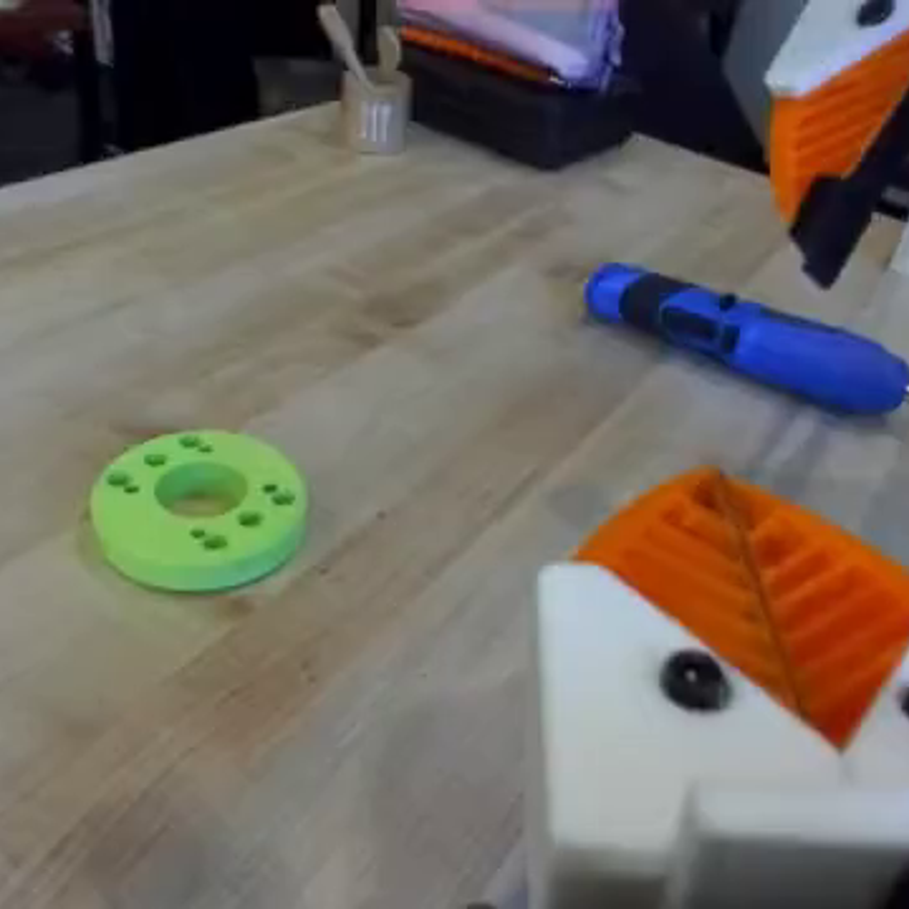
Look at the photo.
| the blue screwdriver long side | 21 cm |
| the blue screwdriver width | 4 cm |
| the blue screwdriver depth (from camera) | 56 cm |
